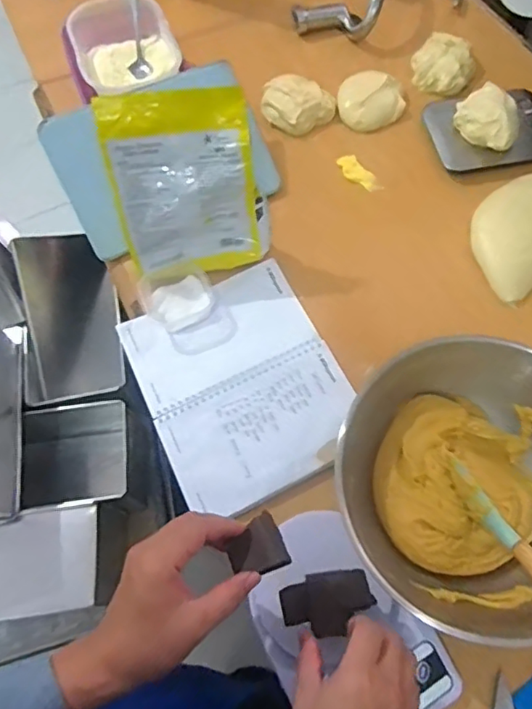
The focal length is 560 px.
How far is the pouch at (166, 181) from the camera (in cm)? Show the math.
Opposite edges: (184, 89), (208, 273)
Actual size ≈ 21.0 cm
Apparent size = √((208 - 184)² + (273 - 89)²) = 186 px
Distance = focal length · actual size / apparent size = 560 · 21.0 / 186 = 63.2 cm
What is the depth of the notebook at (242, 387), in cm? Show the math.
Opposite edges: (217, 283), (302, 481)
Actual size ≈ 24.5 cm
Apparent size = √((302 - 217)² + (481 - 283)²) = 215 px
Distance = focal length · actual size / apparent size = 560 · 24.5 / 215 = 63.8 cm
